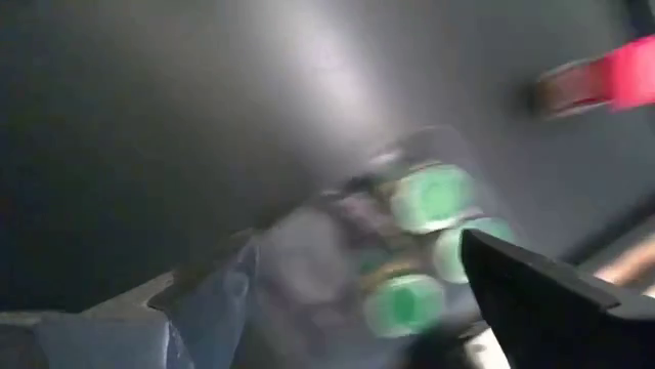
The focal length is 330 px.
Question: Where does the green-lidded jar at (446, 251) sit, left or right, with respect to the gripper?
Answer: Right

Question: Along the approach vector, what's the offset from the TCP to the green lid at (433, 196)? No need to be exact. Don't use digits.
Answer: One hundred nineteen millimetres

Question: Tell me the along-axis distance from the gripper's tips to the green-lidded jar at (446, 251). No need to be exact. Don't use digits.
Answer: One hundred twelve millimetres

Question: How far does the green lid at (433, 196) sit to either side of the jaws? No need to be exact. Don't use digits.
Answer: Sixty millimetres to the right

